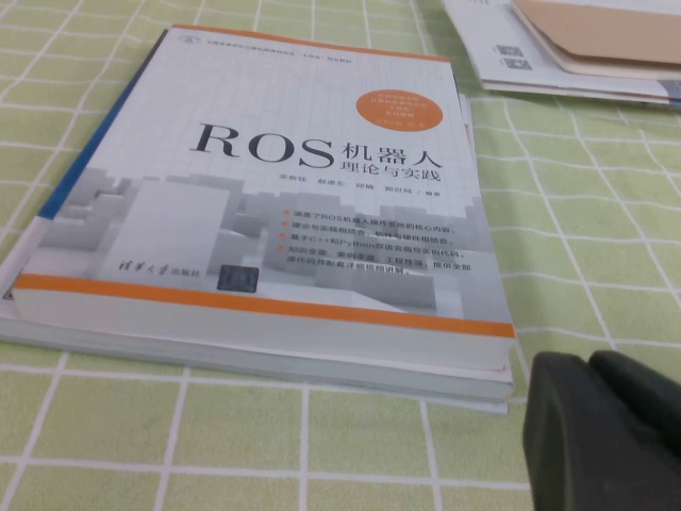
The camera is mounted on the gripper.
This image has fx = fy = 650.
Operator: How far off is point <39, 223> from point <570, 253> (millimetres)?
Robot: 258 millimetres.
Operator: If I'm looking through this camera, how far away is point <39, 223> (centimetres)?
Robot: 30.4 centimetres.
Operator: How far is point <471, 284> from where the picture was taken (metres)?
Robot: 0.262 metres.
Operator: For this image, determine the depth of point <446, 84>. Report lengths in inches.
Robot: 15.8 inches.
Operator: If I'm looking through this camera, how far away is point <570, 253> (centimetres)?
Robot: 33.0 centimetres.
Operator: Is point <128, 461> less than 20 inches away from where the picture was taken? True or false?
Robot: True.
